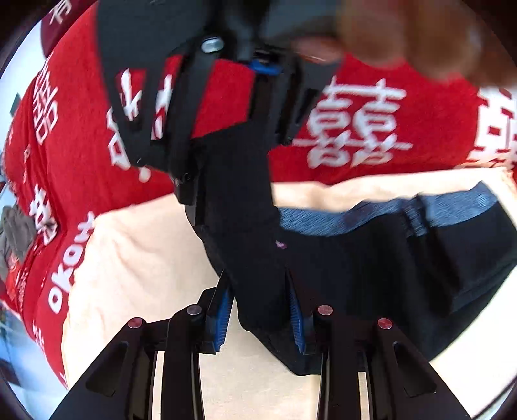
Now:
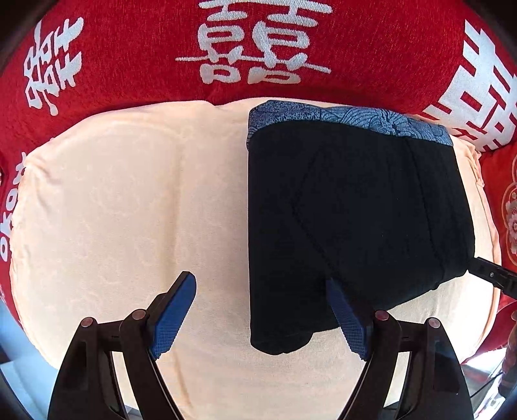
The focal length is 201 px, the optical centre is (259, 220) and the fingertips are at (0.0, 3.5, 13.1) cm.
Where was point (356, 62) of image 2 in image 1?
[425, 135]
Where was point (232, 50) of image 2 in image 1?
[339, 135]
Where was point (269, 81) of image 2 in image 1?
[368, 162]
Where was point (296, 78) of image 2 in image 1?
[387, 158]
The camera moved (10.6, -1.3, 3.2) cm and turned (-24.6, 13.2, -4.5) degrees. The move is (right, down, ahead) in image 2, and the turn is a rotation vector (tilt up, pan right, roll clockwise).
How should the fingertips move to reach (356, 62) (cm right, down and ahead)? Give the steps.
Match in image 1: (425, 135)
Lens distortion: too large to triangulate
Depth by eye: about 16.0 cm
Right of the camera: about 11.3 cm
Down from the camera: about -18.5 cm
From the fingertips = (right, down, depth) - fingertips = (11.3, -18.5, 16.0) - (0.0, 3.5, 13.1) = (11.3, -22.0, 2.9) cm
Between the fingers? no
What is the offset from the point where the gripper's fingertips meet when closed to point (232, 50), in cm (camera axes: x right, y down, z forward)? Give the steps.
Match in image 1: (339, 135)
Lens distortion: too large to triangulate
Depth by eye: about 17.0 cm
Right of the camera: about -3.2 cm
Down from the camera: about -19.9 cm
From the fingertips = (right, down, depth) - fingertips = (-3.2, -19.9, 17.0) - (0.0, 3.5, 13.1) = (-3.2, -23.4, 3.9) cm
Between the fingers? no
